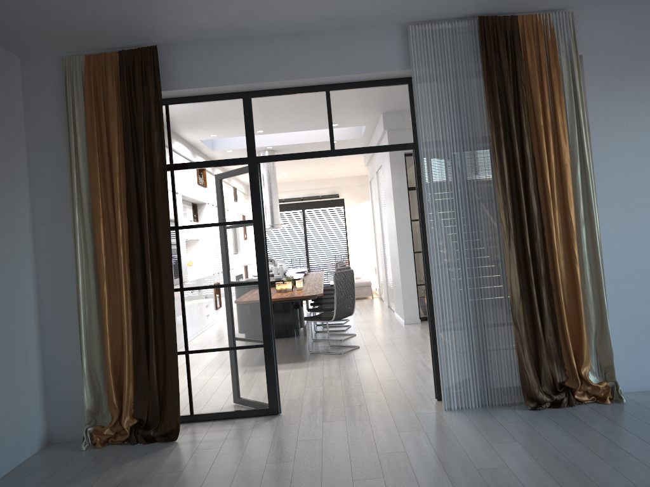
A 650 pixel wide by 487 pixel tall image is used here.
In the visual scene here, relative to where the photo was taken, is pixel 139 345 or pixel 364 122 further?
pixel 364 122

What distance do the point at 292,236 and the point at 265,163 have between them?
6.50 meters

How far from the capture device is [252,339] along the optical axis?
467 cm

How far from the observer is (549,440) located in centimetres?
359

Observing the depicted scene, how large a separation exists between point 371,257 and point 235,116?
12820 mm

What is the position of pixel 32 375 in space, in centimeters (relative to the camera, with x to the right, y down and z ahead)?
(-223, 111, 428)

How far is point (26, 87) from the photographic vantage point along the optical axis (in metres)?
4.50

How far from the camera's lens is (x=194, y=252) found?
4.68 m

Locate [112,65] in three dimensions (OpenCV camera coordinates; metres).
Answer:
(-1.68, -1.29, 4.45)

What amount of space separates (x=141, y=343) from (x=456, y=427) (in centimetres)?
242

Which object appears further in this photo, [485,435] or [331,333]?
[331,333]

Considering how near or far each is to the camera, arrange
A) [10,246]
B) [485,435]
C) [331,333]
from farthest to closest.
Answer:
[331,333] → [10,246] → [485,435]

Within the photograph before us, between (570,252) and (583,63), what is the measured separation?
1.53 m

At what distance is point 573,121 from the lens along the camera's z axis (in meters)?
4.41

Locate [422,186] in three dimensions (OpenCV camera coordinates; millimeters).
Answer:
(768, -337, 4433)

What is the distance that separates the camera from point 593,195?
14.4 ft

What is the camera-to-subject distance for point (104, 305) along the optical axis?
4315 millimetres

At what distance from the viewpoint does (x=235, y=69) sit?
4.50m

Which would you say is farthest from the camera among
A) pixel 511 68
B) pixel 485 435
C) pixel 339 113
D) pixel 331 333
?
pixel 331 333

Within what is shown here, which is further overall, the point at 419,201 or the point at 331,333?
the point at 331,333

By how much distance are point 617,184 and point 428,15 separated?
6.59ft

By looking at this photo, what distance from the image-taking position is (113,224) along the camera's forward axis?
4.39m

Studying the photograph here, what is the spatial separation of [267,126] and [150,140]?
0.95 metres
